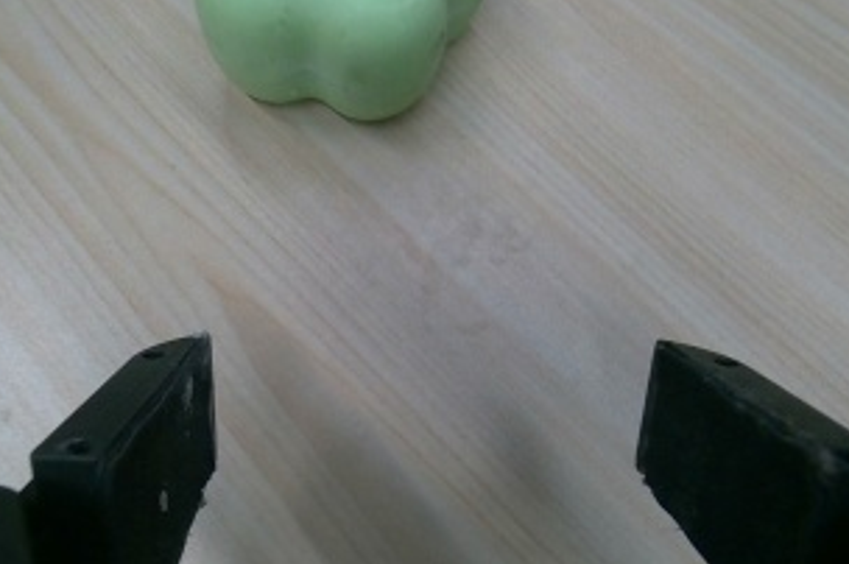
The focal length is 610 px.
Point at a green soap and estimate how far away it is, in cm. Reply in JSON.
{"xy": [344, 48], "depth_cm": 11.5}
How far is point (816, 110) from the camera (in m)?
0.148
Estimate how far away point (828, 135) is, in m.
0.147
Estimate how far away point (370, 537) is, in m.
0.123
